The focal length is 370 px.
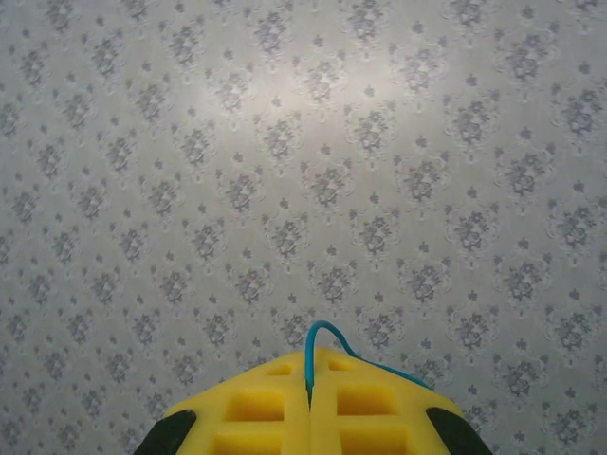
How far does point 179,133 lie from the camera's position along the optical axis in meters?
0.496

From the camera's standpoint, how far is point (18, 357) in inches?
23.91

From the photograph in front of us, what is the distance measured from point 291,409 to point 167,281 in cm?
51.2

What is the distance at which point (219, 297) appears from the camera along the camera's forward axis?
52.5cm

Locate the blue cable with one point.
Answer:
(321, 324)

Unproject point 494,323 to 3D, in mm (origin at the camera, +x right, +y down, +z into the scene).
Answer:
(239, 121, 464)

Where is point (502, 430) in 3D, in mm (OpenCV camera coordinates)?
(261, 269, 485)

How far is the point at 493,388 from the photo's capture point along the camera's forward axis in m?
0.478

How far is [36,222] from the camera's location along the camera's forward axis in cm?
55.8

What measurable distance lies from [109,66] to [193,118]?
14.0cm

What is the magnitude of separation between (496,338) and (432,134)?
0.886ft

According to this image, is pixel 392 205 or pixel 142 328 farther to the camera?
pixel 142 328

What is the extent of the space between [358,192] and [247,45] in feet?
0.759

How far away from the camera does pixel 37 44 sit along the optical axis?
0.510 metres

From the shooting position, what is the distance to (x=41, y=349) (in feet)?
1.956

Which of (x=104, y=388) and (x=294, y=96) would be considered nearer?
(x=294, y=96)

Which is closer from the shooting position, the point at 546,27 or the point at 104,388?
the point at 546,27

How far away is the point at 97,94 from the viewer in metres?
0.508
